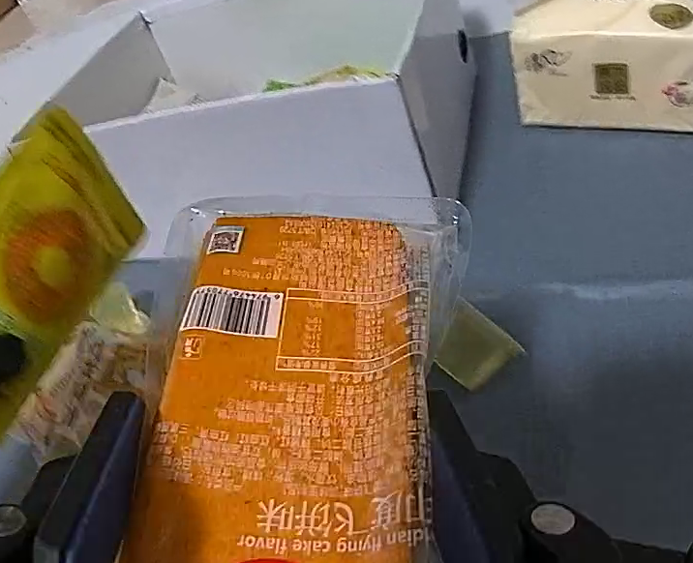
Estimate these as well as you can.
the orange flying-cake packet @ [292, 455] depth from viewpoint: 10.5 cm
point [100, 181] distance from lens: 21.5 cm
point [410, 482] observed depth: 10.6 cm
d_depth(point [572, 349], point [250, 452]): 17.0 cm
straight-line distance the orange flying-cake packet @ [292, 455] to the cream tissue pack @ [613, 57]: 32.4 cm
the cream tissue pack @ [613, 57] camera range: 32.2 cm
camera range to point [97, 343]: 30.8 cm
